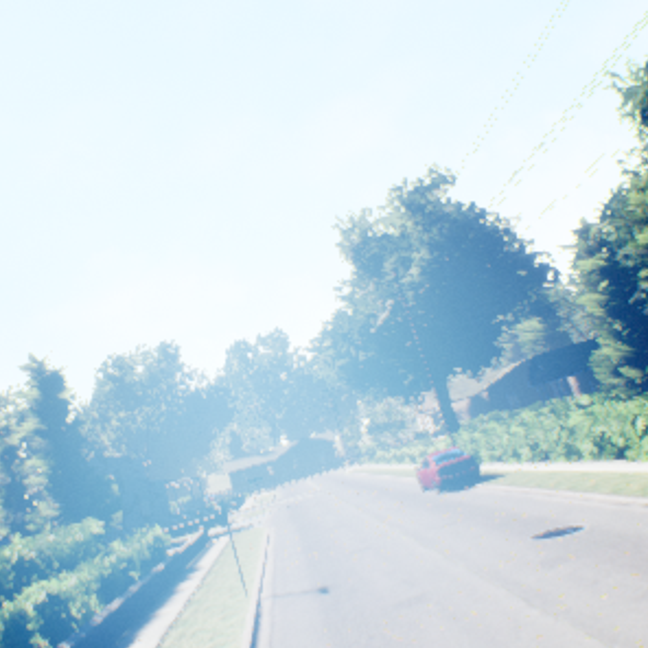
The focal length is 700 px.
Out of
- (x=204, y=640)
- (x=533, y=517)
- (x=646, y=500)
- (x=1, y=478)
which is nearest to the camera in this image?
(x=204, y=640)

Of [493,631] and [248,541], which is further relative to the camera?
[248,541]

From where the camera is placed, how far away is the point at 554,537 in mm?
15323

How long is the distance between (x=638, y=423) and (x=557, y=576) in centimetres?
1155

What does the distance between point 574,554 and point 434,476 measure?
56.5ft

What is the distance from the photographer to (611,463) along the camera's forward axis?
80.1 feet

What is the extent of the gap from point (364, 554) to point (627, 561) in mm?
8854

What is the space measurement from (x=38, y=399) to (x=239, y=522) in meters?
17.9

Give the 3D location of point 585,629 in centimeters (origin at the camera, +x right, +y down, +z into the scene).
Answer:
(316, 381, 921)

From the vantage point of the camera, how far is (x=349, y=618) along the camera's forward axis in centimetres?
1284

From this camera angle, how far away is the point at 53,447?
50.6 metres

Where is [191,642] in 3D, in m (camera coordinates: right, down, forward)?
(-2.70, 6.37, 13.65)

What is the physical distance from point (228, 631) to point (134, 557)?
10.3 meters

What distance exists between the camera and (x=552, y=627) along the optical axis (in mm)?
9597

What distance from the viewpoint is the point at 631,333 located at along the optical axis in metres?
46.1

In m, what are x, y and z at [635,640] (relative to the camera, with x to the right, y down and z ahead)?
(3.43, 3.58, 8.45)

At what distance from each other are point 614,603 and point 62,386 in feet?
158

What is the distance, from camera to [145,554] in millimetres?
23670

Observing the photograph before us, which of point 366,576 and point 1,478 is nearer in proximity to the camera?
point 366,576

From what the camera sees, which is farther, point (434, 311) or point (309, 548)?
point (434, 311)

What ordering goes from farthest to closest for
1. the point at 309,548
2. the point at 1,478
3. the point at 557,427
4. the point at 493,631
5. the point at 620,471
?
the point at 1,478
the point at 557,427
the point at 309,548
the point at 620,471
the point at 493,631

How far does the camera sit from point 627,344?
45111mm

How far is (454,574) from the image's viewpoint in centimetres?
1421
